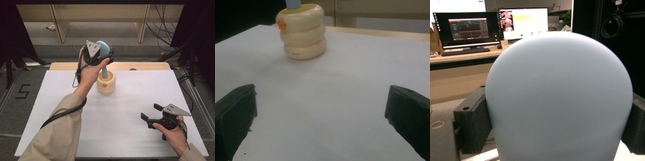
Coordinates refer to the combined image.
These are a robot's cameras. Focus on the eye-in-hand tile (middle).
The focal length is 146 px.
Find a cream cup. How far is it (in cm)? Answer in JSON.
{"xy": [304, 31], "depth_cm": 28.9}
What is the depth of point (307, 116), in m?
0.20
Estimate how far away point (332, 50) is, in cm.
34.8
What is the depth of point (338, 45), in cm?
36.2
